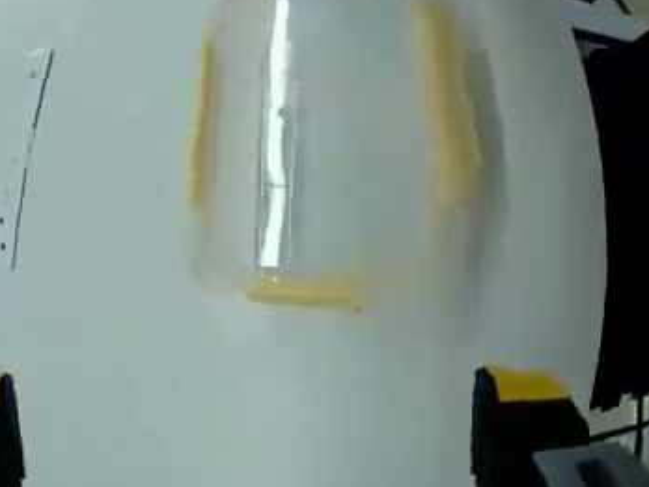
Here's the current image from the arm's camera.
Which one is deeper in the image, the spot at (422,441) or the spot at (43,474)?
The spot at (43,474).
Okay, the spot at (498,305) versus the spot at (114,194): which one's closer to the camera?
The spot at (498,305).
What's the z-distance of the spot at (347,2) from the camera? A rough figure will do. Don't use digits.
Twenty-eight centimetres.
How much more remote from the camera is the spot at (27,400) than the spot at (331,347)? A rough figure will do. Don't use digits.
Seven centimetres.
